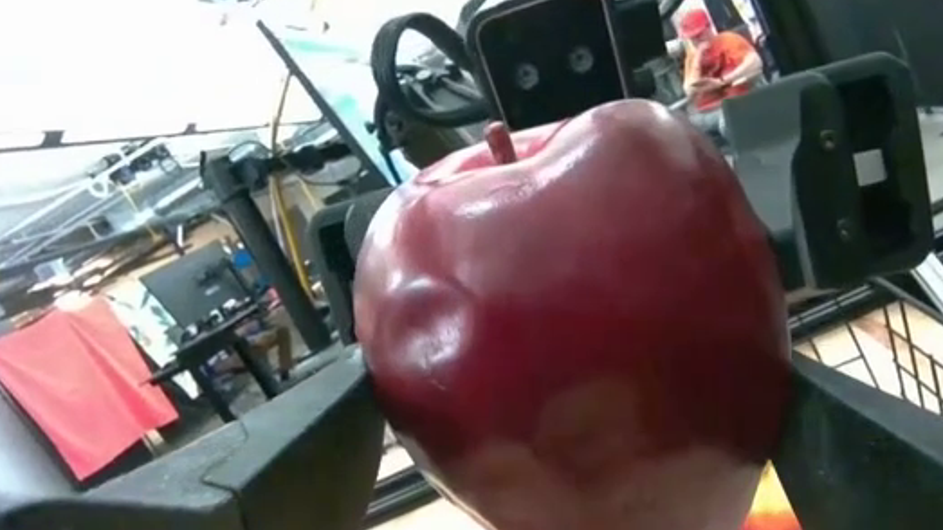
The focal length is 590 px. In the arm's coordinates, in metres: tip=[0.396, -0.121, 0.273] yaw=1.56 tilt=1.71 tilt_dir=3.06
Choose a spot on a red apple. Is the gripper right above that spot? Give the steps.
Red apple: pixel (572, 307)
Where the gripper would land: (576, 372)
Offset right in the picture ~ 0.006 m
Offset up in the picture ~ -0.028 m, ignoring height (the point only appears above the landing spot because of the viewpoint)
Picture right, in the arm's axes = (cos(yaw), sin(yaw)) = (cos(1.56), sin(1.56)) = (0.011, 1.000)
Picture up, in the arm's axes = (-sin(yaw), cos(yaw)) = (-1.000, 0.011)
Move = offset right * picture right + offset up * picture up = 0.006 * (0.011, 1.000) + (-0.028) * (-1.000, 0.011) = (0.028, 0.006) m
New position = tip + move = (0.396, -0.121) + (0.028, 0.006) = (0.424, -0.115) m
Length of the move = sqrt(0.028**2 + 0.006**2) = 0.029 m
Lined up (within 0.02 m)? 0.029 >= 0.02, so no
